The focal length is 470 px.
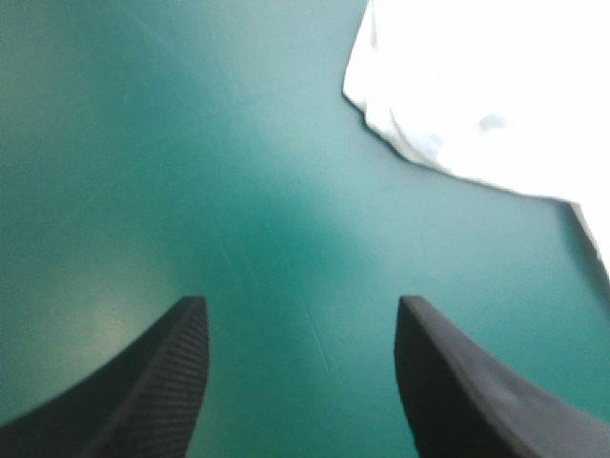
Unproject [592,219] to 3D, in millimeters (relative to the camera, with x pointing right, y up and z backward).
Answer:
(154, -8, -253)

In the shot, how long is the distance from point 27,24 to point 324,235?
0.195m

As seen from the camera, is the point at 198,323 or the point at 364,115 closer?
the point at 198,323

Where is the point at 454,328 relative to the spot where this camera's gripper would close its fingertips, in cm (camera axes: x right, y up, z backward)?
(3.0, 0.6, 2.1)

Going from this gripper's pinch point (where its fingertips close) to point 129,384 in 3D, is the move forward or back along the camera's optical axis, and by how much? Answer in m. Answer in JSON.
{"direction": "back", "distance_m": 0.042}

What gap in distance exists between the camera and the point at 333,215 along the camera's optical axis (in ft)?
0.837

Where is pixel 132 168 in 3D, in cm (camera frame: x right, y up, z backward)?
(-9.1, 2.0, -25.6)

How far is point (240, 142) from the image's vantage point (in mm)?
254

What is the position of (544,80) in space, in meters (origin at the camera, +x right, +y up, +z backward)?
(0.128, 0.066, -0.250)

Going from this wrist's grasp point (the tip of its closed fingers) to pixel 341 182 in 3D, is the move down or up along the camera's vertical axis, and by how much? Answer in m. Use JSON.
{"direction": "up", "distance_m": 0.044}

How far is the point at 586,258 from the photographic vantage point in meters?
0.254

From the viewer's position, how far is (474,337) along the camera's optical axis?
0.256 metres

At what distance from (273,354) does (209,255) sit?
0.064m

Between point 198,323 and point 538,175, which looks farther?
point 538,175

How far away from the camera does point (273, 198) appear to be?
10.04 inches

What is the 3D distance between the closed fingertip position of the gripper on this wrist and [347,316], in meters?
0.142

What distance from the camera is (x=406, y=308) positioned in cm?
10.8

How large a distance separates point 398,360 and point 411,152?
6.12 inches

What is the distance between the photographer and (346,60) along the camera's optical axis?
0.833 ft

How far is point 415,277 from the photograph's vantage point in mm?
255

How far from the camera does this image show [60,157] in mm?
256

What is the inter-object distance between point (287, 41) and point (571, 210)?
17.6 centimetres

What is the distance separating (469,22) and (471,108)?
45 mm

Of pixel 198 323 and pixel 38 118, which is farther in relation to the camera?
pixel 38 118

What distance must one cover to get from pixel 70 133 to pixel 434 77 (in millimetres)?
197
